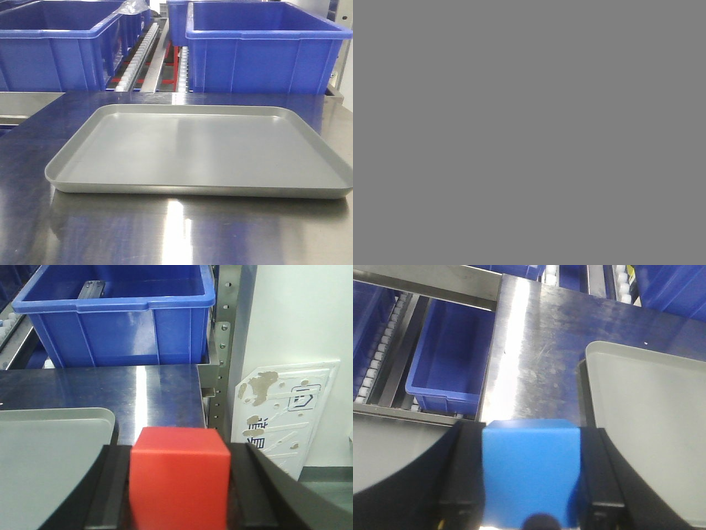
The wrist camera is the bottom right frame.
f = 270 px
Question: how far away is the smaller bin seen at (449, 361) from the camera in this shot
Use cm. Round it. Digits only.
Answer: 105

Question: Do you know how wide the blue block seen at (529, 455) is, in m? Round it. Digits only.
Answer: 0.03

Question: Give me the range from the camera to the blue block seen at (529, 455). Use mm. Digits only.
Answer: 92

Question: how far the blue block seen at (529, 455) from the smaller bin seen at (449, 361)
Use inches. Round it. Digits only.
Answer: 40

